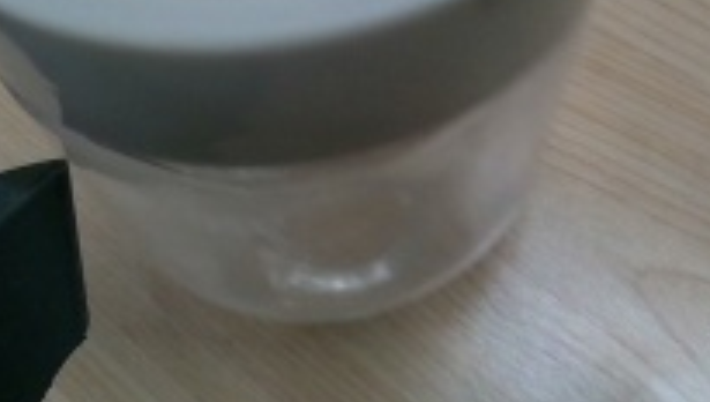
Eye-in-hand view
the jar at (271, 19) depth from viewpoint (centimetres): 5.9
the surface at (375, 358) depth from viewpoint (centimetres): 13.6
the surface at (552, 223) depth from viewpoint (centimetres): 14.4
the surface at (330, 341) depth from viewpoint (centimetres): 13.8
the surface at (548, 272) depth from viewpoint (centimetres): 14.0
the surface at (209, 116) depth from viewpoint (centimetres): 6.6
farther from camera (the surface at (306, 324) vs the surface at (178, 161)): surface at (306, 324)
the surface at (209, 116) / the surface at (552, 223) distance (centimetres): 9.4
